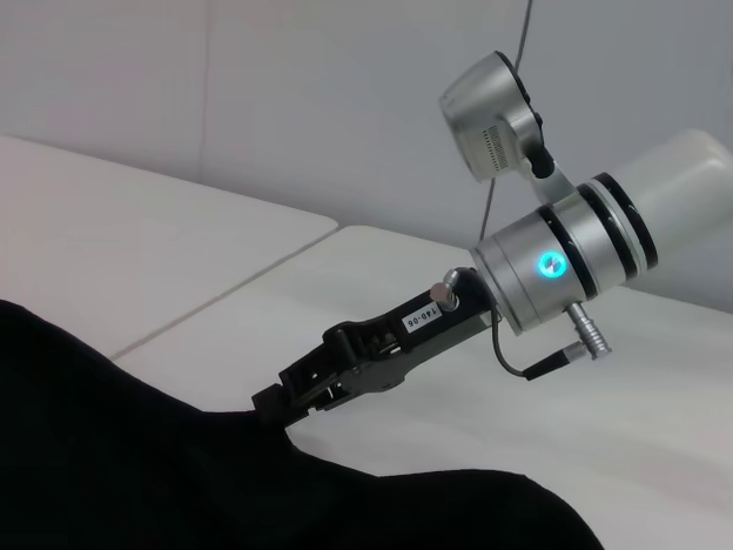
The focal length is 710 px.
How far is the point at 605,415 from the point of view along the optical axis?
0.53 m

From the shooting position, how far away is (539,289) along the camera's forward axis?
379mm

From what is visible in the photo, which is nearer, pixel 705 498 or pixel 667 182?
pixel 667 182

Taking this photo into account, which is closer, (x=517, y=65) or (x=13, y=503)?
(x=13, y=503)

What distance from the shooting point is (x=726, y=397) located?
0.58 m

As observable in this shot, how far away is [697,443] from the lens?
0.51 metres

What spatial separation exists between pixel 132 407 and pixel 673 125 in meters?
0.62

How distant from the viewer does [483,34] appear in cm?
79.6

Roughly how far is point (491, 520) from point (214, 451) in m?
0.16

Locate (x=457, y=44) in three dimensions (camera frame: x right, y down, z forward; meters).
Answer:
(0.102, -0.258, 0.807)

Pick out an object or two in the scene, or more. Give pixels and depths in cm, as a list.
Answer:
- table [650, 441]: 50.1 cm
- shirt [132, 465]: 39.0 cm

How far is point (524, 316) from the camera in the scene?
384 millimetres

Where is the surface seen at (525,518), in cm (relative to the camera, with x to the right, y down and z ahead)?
(8.2, 12.6, 37.3)

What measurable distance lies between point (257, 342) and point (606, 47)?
1.612 ft

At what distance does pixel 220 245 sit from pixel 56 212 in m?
0.18

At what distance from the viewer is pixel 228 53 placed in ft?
2.91

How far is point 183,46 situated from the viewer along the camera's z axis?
2.959ft
